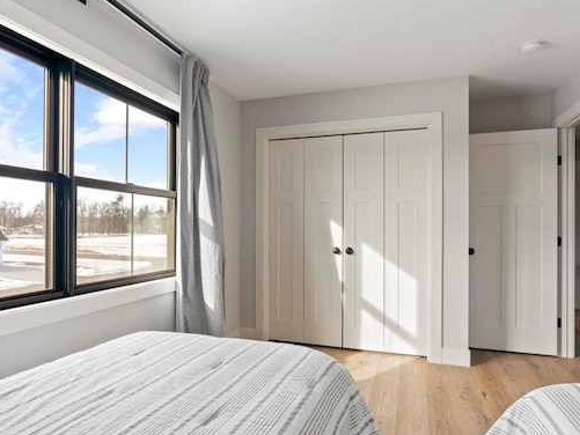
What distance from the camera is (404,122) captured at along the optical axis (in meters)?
3.39

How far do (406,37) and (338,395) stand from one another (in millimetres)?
2359

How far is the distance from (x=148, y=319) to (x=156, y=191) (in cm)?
93

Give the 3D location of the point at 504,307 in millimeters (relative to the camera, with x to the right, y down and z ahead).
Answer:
(2004, 843, 3541)

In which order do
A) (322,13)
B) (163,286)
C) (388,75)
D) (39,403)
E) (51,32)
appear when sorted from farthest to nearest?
(388,75)
(163,286)
(322,13)
(51,32)
(39,403)

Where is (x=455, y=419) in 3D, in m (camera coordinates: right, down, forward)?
(1.01, 1.24, 2.29)

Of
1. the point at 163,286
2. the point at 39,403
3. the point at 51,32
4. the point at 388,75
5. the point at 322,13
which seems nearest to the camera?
the point at 39,403

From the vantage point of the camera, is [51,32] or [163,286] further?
[163,286]

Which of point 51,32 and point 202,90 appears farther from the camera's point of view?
point 202,90

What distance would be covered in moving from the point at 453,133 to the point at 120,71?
2.63 m

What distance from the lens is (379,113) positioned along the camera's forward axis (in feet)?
11.4

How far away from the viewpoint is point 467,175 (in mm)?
3235

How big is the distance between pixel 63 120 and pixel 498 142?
356 centimetres

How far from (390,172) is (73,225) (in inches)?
103

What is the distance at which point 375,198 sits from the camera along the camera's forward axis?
139 inches

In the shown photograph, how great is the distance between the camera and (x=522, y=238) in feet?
11.6

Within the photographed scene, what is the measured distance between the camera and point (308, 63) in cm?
301

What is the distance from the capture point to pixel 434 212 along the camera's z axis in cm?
330

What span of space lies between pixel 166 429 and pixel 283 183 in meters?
3.04

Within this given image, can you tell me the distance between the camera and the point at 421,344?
3391 millimetres

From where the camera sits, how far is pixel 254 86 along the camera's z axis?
3493mm

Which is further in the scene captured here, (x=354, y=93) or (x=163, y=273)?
(x=354, y=93)

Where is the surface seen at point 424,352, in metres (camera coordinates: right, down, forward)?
(1.21, 1.22, 3.39)
